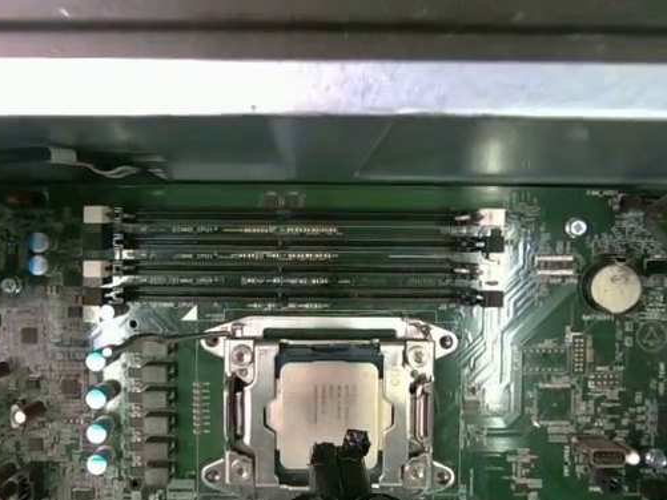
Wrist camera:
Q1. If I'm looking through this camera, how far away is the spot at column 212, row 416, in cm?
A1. The spot at column 212, row 416 sits about 21.2cm away.

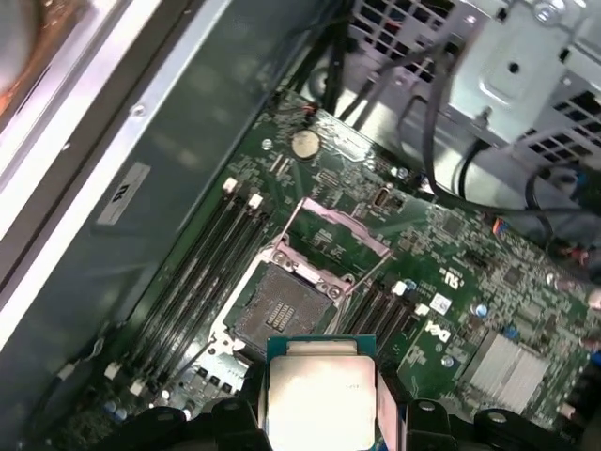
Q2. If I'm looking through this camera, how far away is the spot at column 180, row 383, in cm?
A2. The spot at column 180, row 383 sits about 26.3cm away.

